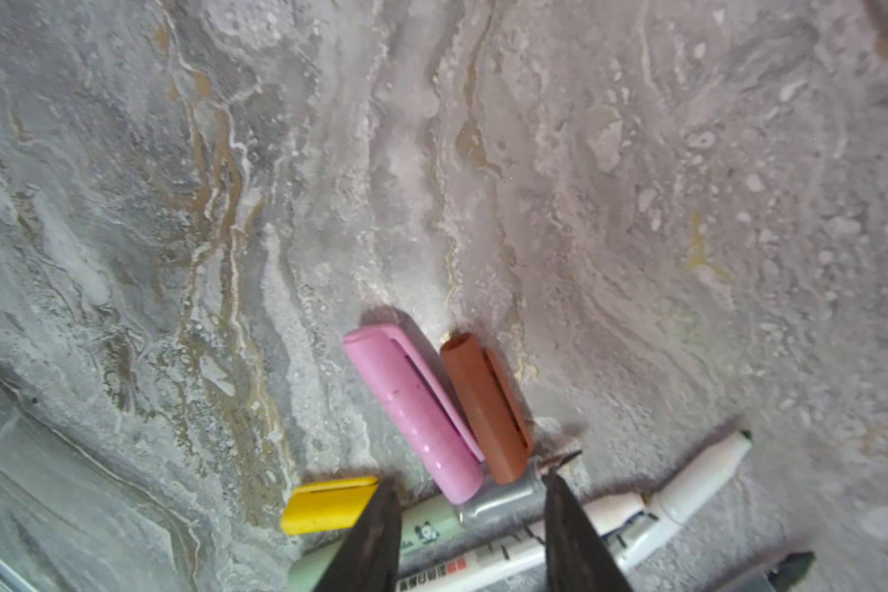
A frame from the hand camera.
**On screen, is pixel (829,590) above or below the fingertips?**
below

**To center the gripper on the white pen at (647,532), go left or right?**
right

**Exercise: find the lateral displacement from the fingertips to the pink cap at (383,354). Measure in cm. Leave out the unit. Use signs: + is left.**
2

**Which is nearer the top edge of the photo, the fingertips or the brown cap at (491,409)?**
the brown cap at (491,409)

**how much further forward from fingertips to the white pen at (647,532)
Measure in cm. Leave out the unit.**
1

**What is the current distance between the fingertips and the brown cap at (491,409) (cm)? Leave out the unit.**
3

